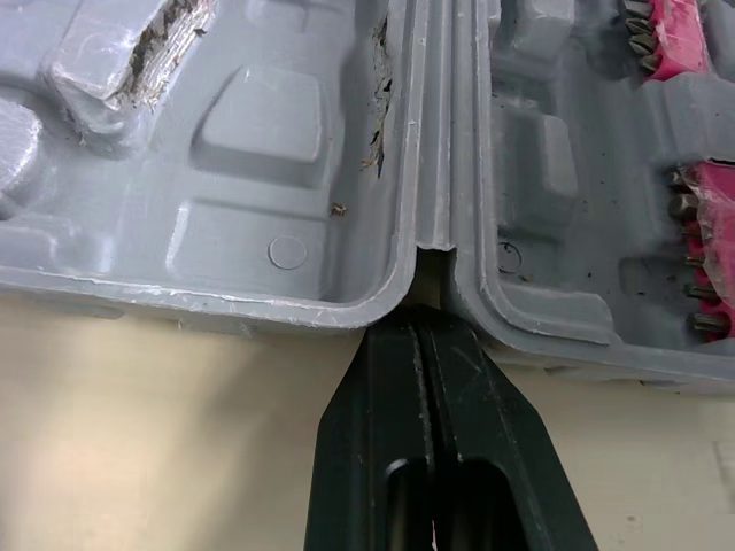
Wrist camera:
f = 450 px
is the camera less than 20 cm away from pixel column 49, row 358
Yes.
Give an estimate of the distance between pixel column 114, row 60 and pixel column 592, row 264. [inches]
roughly 4.8 in
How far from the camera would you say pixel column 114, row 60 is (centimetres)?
Somewhere near 9.7 cm.
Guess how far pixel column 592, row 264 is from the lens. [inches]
I'd estimate 4.5 in.
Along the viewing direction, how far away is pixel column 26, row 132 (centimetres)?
Approximately 9.0 cm.
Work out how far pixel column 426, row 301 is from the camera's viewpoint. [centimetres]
Close to 9.7 cm.
